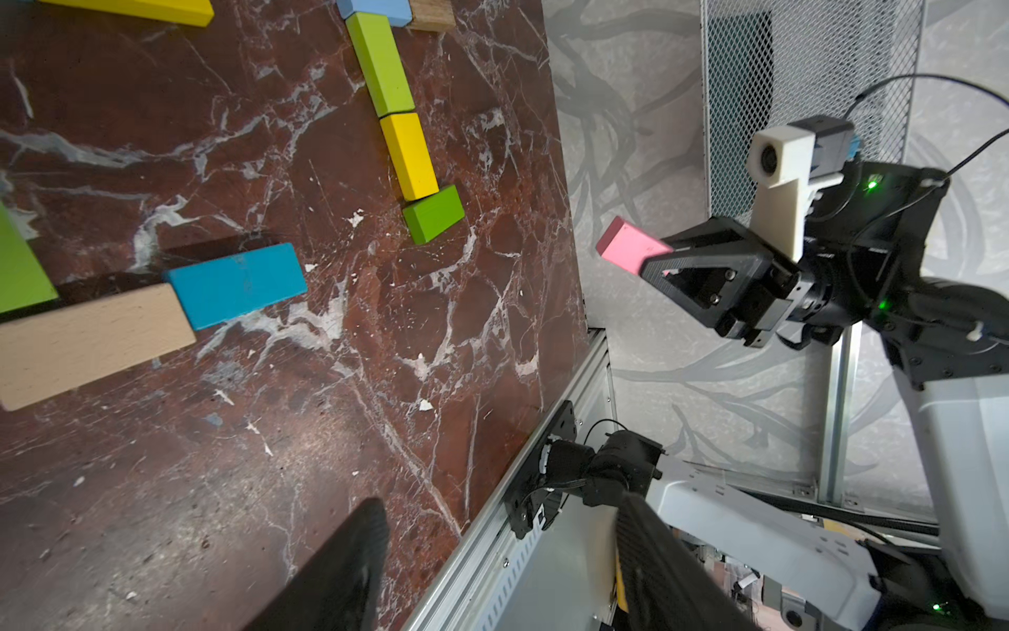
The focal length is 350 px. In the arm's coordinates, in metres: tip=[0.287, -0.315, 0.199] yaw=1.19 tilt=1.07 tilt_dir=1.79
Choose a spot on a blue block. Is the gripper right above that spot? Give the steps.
Blue block: pixel (233, 285)
Going straight down, the gripper lands at: (225, 422)
Error right in the picture: about -0.004 m
Error up in the picture: about 0.070 m
Picture right, in the arm's axes = (cos(yaw), sin(yaw)) = (cos(1.19), sin(1.19)) = (0.372, 0.928)
Picture up, in the arm's axes = (-sin(yaw), cos(yaw)) = (-0.928, 0.372)
Move = error right * picture right + error up * picture up = -0.004 * (0.372, 0.928) + 0.070 * (-0.928, 0.372) = (-0.066, 0.022) m
Target = tip + move = (0.287, -0.315) + (-0.066, 0.022) = (0.221, -0.293) m
Length of the move = sqrt((-0.066)^2 + 0.022^2) = 0.070 m
Lined up (within 0.02 m)? 0.070 >= 0.02, so no
